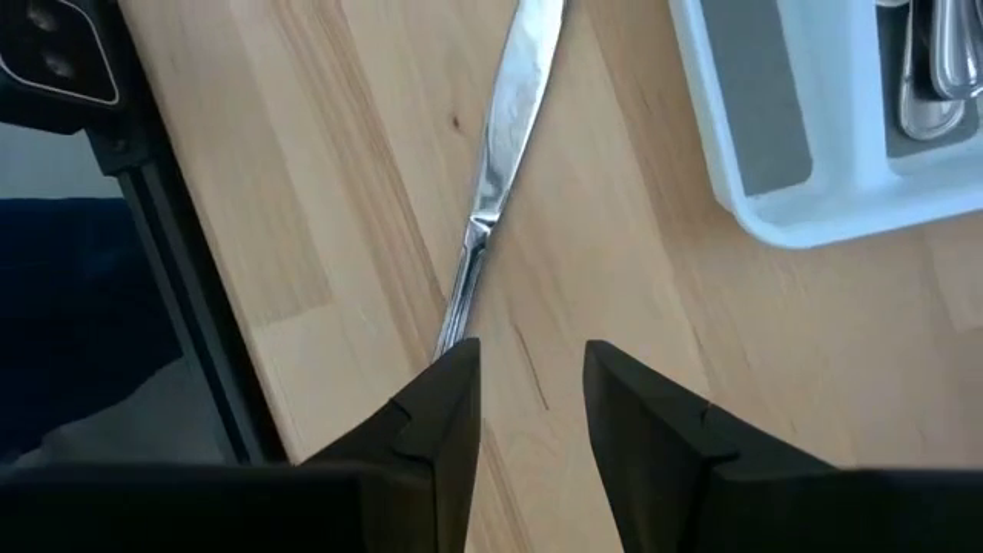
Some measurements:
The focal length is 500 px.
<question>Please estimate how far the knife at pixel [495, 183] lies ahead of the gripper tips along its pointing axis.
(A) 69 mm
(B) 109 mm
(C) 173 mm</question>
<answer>(B)</answer>
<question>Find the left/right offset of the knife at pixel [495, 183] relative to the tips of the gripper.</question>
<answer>8 mm to the left</answer>
